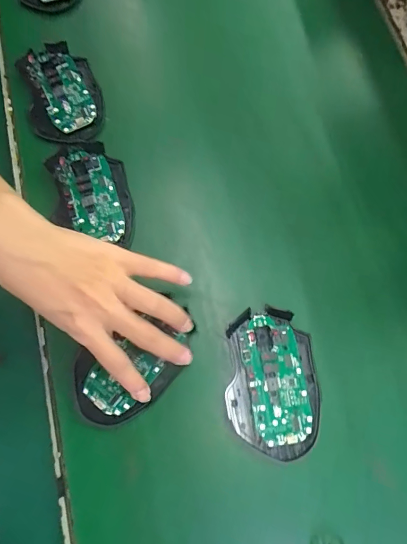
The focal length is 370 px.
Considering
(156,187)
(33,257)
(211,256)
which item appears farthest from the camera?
(156,187)

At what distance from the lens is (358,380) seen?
13.46 inches

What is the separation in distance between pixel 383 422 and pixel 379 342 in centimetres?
7.0

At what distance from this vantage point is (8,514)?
288 millimetres

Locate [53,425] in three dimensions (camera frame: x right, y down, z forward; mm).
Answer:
(-126, 128, 312)

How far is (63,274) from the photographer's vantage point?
0.832 feet

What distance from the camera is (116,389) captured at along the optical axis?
0.303 meters

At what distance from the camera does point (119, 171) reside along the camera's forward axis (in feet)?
1.206

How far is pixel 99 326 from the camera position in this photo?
261 mm

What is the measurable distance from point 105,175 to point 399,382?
0.334 m

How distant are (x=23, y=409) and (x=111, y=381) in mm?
81

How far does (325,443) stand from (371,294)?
0.476 ft

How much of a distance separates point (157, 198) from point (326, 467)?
3.880ft

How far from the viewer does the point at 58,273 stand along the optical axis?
25.3cm

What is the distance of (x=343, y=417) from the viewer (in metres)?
0.330

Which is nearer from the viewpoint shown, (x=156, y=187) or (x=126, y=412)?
(x=126, y=412)

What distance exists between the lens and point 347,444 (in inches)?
12.53

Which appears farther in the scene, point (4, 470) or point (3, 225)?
point (4, 470)

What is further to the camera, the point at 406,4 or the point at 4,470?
the point at 406,4

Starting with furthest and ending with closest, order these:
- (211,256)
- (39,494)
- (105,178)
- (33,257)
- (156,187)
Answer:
(156,187), (211,256), (105,178), (39,494), (33,257)

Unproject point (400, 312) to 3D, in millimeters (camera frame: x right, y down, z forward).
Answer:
(184, 38, 347)

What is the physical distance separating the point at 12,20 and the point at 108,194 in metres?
0.280

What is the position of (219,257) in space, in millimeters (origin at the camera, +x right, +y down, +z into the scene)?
(46, -42, 1061)
